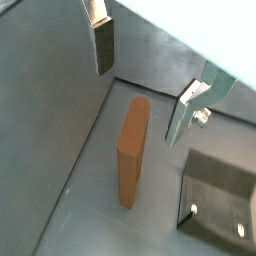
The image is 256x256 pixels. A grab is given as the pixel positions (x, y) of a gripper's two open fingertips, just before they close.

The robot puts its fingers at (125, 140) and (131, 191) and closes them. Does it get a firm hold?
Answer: No

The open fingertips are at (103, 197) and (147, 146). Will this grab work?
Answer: No

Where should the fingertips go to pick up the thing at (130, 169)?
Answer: [[117, 134], [152, 148]]

